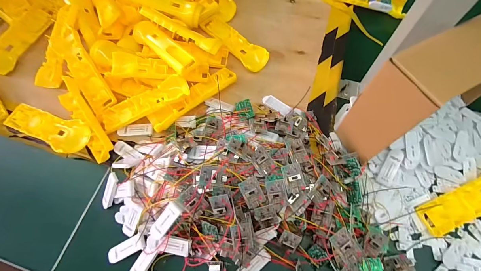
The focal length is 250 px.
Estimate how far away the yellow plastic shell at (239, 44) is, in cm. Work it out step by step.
Edges: (211, 19), (264, 66)
Real size ≈ 14.2 cm
Size in the image = √((264 − 211)² + (66 − 19)²) = 71 px
Distance = focal length × real size / size in the image = 250 × 14.2 / 71 = 50.0 cm
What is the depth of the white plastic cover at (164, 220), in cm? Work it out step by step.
Edges: (178, 203), (153, 237)
Real size ≈ 5.7 cm
Size in the image = √((178 − 153)² + (237 − 203)²) = 42 px
Distance = focal length × real size / size in the image = 250 × 5.7 / 42 = 33.9 cm
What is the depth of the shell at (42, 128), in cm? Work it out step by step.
Edges: (6, 117), (88, 142)
Real size ≈ 13.8 cm
Size in the image = √((88 − 6)² + (142 − 117)²) = 86 px
Distance = focal length × real size / size in the image = 250 × 13.8 / 86 = 40.1 cm
